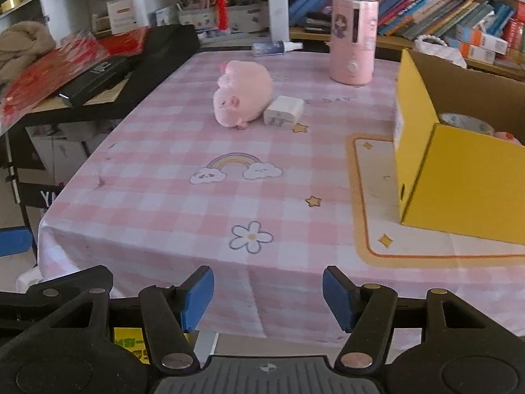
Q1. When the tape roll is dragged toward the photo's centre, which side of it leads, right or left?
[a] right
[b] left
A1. [b]

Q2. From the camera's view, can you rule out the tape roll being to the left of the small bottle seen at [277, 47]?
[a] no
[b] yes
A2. [b]

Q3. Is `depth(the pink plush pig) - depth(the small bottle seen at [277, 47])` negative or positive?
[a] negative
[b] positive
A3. [a]

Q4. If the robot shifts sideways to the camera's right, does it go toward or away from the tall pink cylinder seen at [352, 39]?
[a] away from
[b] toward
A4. [b]

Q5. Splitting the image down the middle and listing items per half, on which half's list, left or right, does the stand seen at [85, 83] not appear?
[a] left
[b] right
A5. [b]

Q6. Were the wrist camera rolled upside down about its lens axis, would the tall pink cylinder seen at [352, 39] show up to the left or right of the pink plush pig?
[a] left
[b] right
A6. [a]

